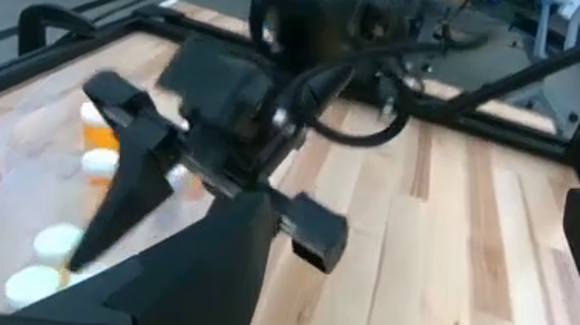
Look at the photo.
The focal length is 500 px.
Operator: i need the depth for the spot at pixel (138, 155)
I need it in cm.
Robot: 29.9cm
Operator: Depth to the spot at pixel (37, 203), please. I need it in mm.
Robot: 469mm
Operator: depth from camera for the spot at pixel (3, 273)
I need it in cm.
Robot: 40.3cm
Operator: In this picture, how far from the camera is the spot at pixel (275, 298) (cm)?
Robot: 42.6cm
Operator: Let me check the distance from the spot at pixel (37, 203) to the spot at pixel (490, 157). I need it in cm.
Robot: 57.2cm
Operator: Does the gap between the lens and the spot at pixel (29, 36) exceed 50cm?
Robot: Yes
